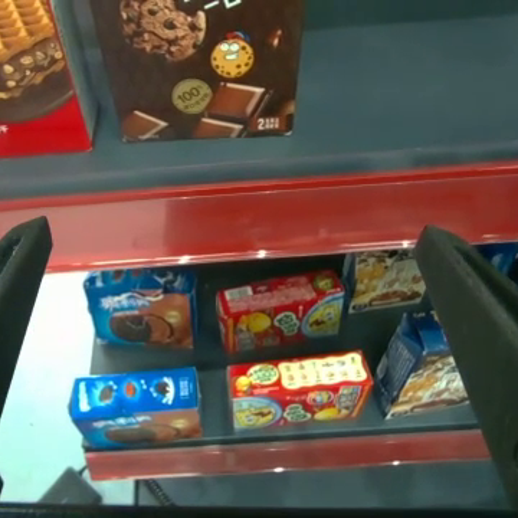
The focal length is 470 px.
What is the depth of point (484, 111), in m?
0.238
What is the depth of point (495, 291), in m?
0.101
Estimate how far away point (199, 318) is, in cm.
59.6
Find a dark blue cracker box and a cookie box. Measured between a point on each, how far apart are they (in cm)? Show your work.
Dark blue cracker box: pixel (140, 300), depth ≈ 53.8 cm
Cookie box: pixel (276, 311), depth ≈ 53.4 cm
Gap across the image ≈ 15.5 cm
Depth gap = 53.8 − 53.4 = 0.4 cm
Straight-line distance = √(gap across the image² + depth gap²) = √(15.5² + 0.4²) = 15.5 cm
